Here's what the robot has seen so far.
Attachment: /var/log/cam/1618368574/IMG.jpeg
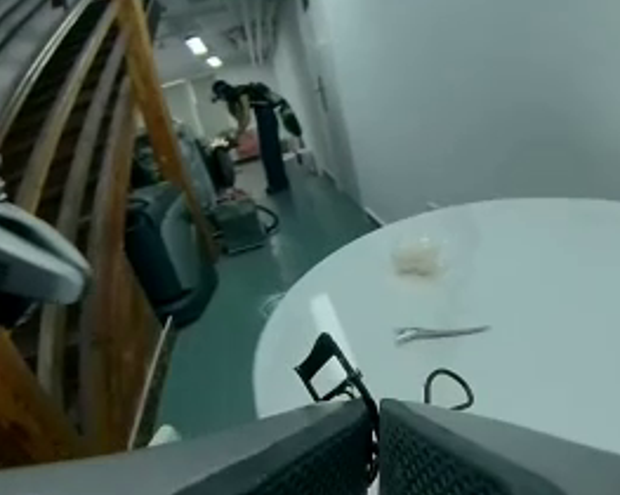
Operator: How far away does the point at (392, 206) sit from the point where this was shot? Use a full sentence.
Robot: The point at (392, 206) appears at a camera distance of 6.6 ft.
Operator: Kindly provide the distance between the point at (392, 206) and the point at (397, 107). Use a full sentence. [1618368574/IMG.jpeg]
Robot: As the crow flies, the point at (392, 206) to the point at (397, 107) is 2.2 ft.
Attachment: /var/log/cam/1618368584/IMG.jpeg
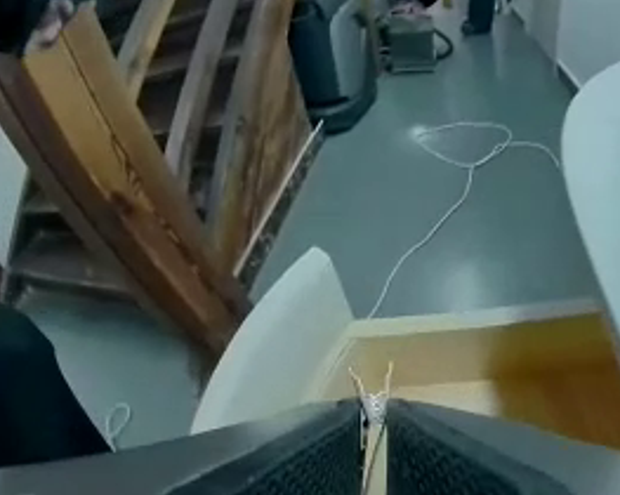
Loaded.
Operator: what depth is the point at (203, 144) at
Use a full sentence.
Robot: Measured from the camera, the point at (203, 144) is 3.7 ft away.
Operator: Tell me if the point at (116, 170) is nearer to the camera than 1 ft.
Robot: nope
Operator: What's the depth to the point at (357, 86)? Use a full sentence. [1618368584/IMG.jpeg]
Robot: From where the picture was taken, the point at (357, 86) is about 5.7 ft away.
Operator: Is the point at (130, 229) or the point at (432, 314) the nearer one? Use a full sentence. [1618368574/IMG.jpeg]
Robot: Between the point at (130, 229) and the point at (432, 314), the lens is nearest to the point at (432, 314).
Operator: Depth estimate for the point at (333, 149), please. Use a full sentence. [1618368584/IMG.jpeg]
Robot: The distance between the lens and the point at (333, 149) is 5.6 ft.
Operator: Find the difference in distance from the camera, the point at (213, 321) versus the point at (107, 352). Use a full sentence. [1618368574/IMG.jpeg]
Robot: With the point at (107, 352) set to zero depth, the point at (213, 321) sits at 2.3 ft.
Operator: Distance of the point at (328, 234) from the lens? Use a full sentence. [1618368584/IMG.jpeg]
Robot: Judging by eye, the point at (328, 234) is 4.3 ft from the camera.
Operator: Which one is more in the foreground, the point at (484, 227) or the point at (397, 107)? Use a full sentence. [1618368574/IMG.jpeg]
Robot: Checking the point at (484, 227) against the point at (397, 107), the one with less depth is the point at (484, 227).
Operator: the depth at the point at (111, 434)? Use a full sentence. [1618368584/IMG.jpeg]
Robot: The range from the camera to the point at (111, 434) is 3.2 ft.
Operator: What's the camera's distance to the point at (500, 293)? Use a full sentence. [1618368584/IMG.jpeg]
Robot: The distance between the lens and the point at (500, 293) is 3.1 ft.
